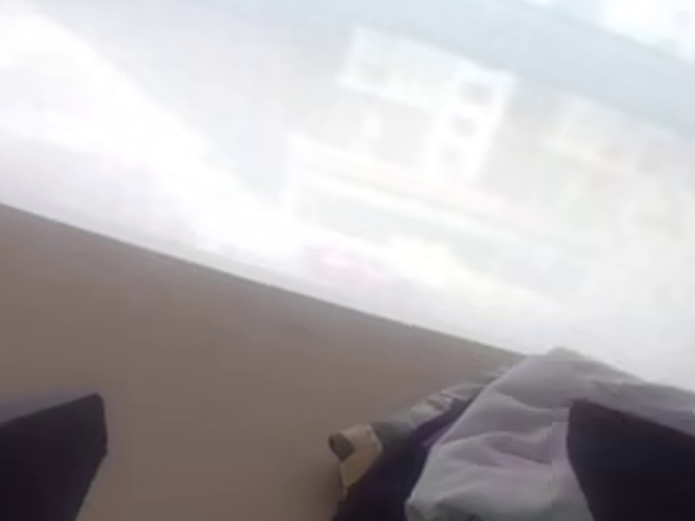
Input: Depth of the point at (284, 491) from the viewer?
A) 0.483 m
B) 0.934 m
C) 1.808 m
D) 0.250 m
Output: A
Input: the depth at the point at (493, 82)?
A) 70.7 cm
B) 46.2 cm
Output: A
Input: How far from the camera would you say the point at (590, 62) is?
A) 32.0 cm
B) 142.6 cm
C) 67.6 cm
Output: C
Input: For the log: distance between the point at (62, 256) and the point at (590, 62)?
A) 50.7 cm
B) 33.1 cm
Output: A
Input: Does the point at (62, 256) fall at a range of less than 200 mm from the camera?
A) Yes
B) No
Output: B
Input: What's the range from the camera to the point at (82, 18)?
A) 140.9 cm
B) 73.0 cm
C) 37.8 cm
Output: B
